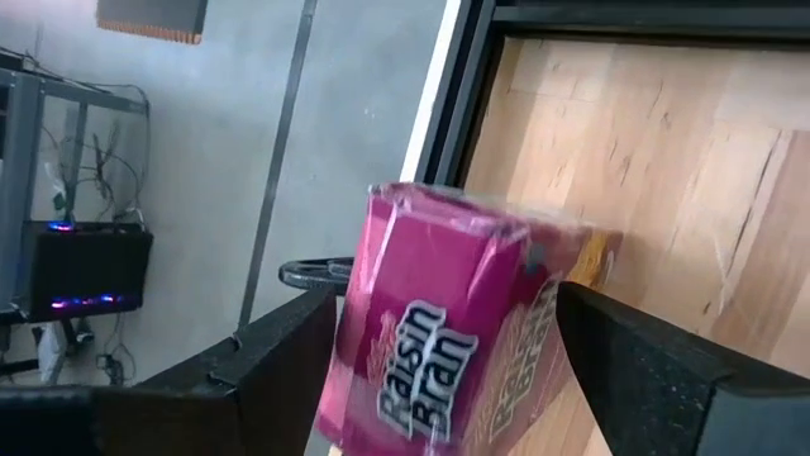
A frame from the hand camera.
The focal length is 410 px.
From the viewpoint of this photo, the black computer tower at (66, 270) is 226 centimeters away.
